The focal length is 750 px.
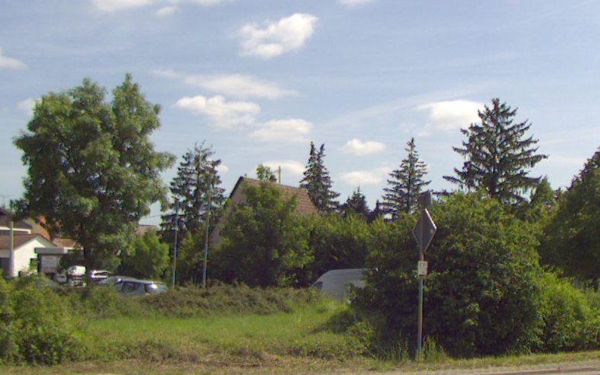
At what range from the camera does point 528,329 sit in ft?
71.2

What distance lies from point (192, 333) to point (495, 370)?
8756 millimetres

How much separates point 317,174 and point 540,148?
2086cm

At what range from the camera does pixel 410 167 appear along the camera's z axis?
71508 millimetres

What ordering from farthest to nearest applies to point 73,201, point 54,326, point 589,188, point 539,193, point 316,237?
point 539,193
point 316,237
point 589,188
point 73,201
point 54,326

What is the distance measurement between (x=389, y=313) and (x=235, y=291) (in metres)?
10.3

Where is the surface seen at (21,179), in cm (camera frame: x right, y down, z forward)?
(-935, -26, 2522)

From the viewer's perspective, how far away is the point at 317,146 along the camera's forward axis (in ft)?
242

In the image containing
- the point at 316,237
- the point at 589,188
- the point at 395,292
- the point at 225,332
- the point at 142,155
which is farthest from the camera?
the point at 316,237

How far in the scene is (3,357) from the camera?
13859 mm

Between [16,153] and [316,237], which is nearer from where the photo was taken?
[16,153]

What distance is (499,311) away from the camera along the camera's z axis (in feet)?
66.0

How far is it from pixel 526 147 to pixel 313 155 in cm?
1980

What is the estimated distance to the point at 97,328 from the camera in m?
17.4

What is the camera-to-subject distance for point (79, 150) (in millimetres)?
25252

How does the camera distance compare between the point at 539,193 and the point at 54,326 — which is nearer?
the point at 54,326

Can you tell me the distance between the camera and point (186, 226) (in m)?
69.8

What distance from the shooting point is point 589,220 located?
33984 mm

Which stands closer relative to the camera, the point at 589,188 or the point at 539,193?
the point at 589,188

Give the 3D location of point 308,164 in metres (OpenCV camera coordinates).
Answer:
(0.79, -1.98, 72.66)

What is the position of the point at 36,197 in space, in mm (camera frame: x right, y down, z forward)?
(-9023, 352, 25618)

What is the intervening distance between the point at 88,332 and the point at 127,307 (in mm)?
8882

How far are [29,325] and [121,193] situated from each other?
1168cm
